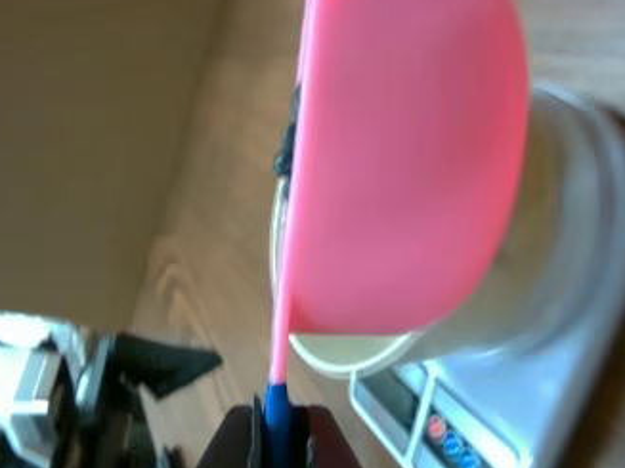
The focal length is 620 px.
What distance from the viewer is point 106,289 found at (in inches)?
41.81

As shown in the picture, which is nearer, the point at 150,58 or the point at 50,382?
the point at 50,382

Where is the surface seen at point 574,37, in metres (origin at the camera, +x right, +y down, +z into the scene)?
(0.138, -0.104, 0.328)

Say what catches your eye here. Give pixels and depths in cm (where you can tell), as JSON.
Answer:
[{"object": "scoop", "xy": [413, 136]}, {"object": "bowl", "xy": [528, 297], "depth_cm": 26.5}]

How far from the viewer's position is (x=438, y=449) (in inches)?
13.15

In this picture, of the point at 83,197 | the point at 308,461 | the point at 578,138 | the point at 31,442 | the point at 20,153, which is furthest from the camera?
the point at 83,197

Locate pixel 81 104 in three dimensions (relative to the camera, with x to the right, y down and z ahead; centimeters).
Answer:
(-36.1, -20.3, 94.1)

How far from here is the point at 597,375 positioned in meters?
0.283

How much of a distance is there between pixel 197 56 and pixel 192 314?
1.434 feet

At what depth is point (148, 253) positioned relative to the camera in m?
1.060

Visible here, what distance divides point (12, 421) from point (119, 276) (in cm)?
72.6

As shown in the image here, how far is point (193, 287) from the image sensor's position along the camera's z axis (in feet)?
2.639

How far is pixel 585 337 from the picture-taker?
10.46 inches

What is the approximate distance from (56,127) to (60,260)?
22.7 centimetres

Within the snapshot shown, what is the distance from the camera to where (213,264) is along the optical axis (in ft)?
2.495

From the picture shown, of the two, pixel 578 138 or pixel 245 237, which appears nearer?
pixel 578 138

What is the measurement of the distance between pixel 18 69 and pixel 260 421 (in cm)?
95.0

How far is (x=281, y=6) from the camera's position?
728 mm
